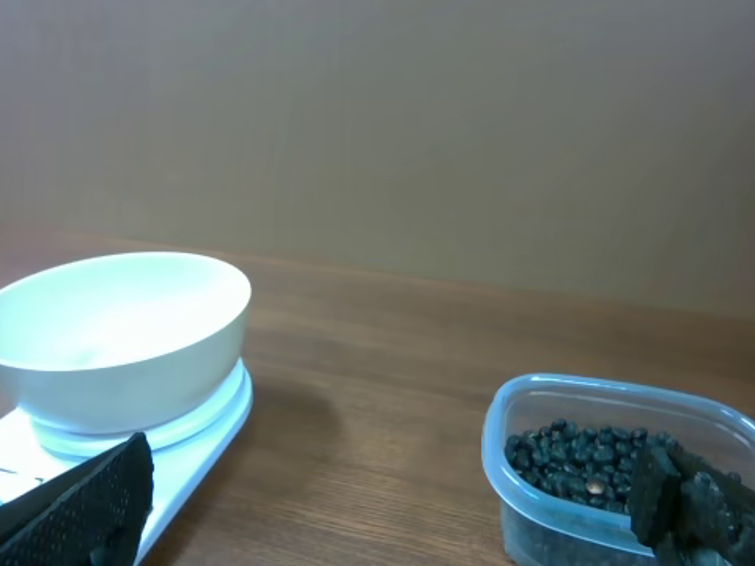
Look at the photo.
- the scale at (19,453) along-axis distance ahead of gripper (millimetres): 168
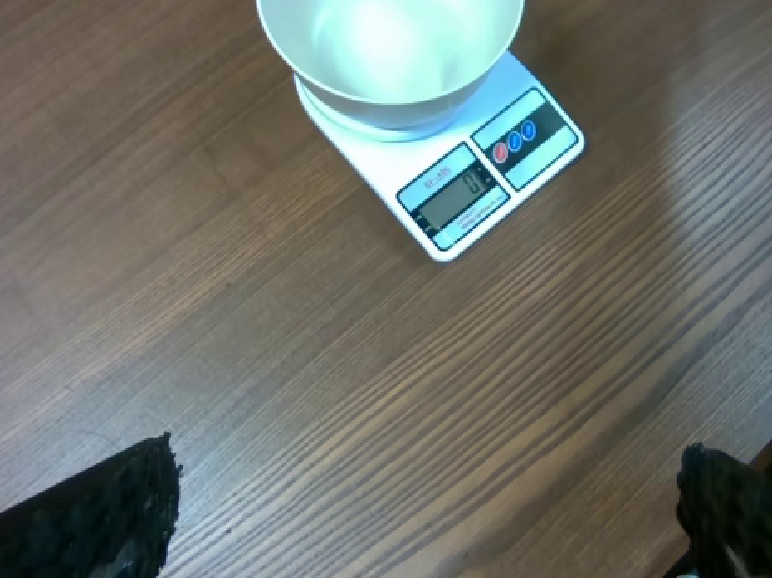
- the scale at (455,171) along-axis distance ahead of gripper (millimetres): 320
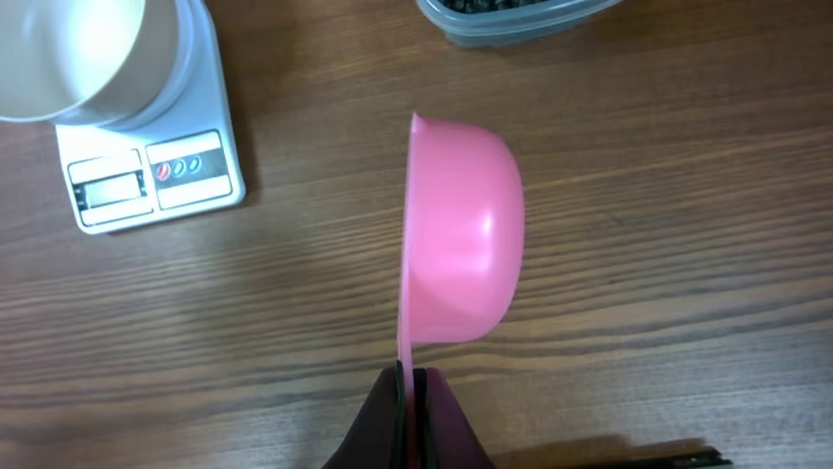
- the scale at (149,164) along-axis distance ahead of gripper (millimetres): 271
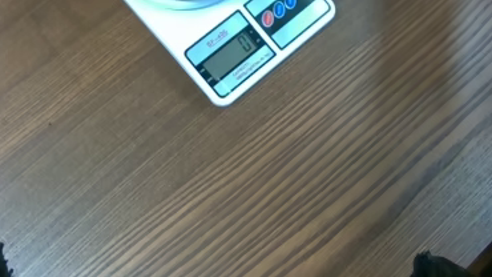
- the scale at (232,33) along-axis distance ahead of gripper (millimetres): 320
